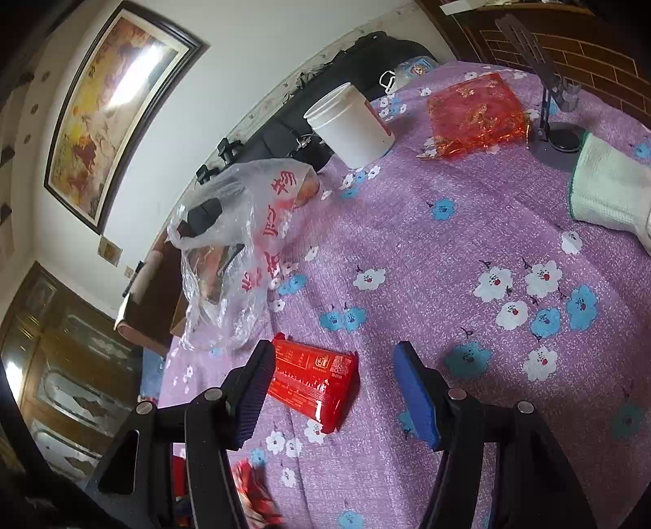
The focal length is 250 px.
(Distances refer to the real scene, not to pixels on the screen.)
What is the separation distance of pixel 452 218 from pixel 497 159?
0.268 feet

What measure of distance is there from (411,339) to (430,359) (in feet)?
0.067

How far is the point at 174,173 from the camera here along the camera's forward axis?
144.0 cm

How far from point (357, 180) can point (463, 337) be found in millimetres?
242

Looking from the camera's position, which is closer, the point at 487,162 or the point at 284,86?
the point at 487,162

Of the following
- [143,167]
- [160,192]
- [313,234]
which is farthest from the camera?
[160,192]

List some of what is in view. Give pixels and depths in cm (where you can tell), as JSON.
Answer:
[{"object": "white tub", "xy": [349, 126], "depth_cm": 27.1}, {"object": "red cellophane packet", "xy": [475, 114], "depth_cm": 19.4}, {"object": "small stand", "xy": [557, 143]}, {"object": "white cloth", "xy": [610, 195]}, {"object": "red pack", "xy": [313, 385], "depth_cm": 17.2}]

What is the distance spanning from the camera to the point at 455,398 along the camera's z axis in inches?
2.69

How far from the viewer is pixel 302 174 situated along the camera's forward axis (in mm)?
303

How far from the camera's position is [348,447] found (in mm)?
141

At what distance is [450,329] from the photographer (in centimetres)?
14.2

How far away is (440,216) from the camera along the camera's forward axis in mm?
189

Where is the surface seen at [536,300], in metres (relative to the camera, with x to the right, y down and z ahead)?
(0.120, 0.011, 0.110)

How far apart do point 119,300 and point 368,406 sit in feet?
11.232

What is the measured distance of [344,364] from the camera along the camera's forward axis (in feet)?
0.549

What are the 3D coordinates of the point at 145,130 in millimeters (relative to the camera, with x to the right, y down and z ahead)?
(-1292, -1048, 1143)

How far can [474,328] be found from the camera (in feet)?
0.430

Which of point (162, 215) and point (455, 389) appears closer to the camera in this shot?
point (455, 389)
